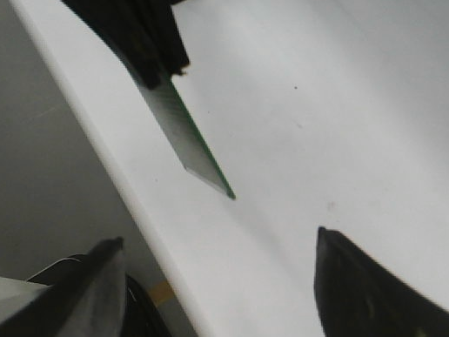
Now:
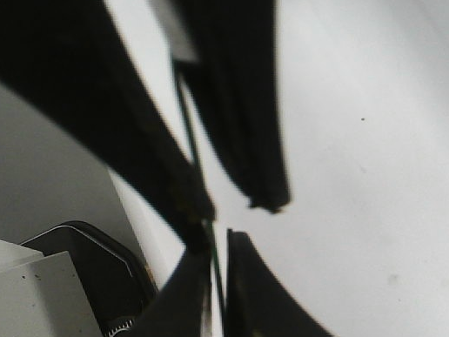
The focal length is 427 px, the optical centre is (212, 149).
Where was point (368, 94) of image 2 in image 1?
[299, 69]
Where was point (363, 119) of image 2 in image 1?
[296, 88]
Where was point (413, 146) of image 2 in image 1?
[338, 104]
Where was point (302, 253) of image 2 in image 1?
[257, 194]
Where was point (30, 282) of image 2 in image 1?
hidden
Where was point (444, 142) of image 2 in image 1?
[362, 98]
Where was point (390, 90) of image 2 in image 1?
[316, 65]
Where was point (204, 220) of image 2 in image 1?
moved
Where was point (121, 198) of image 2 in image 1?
[108, 168]
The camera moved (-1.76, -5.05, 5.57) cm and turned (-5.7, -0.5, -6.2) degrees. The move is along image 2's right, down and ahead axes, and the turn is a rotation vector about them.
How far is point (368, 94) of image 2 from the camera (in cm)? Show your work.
In image 1: (299, 69)
Lens distortion: small
Corrected for the turn = (299, 69) rotated by (5.7, 0.5, 6.2) degrees = (316, 34)
Parallax in y = 34 - 94 = -60 px
Pixels from centre = 34 - 149 = -115 px
Depth = (focal length * move down - pixels from centre * move ahead) / parallax = (427 * (-5.05) - (-115) * 5.57) / (-60) = (-2156.35 - (-640.55)) / (-60) = -1515.8 / (-60) = 25.3 cm
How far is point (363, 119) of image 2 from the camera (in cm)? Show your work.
In image 1: (296, 88)
Lens distortion: small
Corrected for the turn = (296, 88) rotated by (5.7, 0.5, 6.2) degrees = (310, 54)
Parallax in y = 54 - 119 = -65 px
Pixels from centre = 54 - 149 = -95 px
Depth = (focal length * move down - pixels from centre * move ahead) / parallax = (427 * (-5.05) - (-95) * 5.57) / (-65) = (-2156.35 - (-529.15)) / (-65) = -1627.2 / (-65) = 25.0 cm
